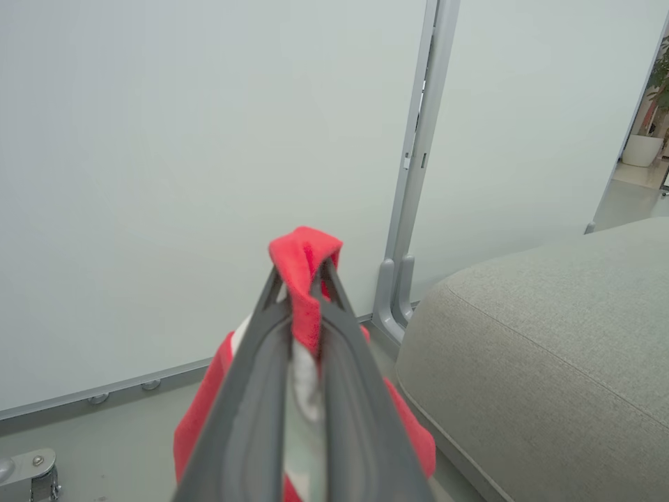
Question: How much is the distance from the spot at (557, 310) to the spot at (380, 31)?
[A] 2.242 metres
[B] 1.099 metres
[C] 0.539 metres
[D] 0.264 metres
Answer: [C] 0.539 metres

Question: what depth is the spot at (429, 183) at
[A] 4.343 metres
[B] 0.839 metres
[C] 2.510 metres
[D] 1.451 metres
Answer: [B] 0.839 metres

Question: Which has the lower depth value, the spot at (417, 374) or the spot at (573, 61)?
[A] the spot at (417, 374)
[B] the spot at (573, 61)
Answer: [A] the spot at (417, 374)

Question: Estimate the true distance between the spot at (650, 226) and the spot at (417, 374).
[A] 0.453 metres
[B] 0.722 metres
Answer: [B] 0.722 metres

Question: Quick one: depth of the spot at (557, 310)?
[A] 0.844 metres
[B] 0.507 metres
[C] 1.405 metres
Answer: [B] 0.507 metres

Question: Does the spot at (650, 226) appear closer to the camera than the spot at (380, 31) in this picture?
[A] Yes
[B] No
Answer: [B] No

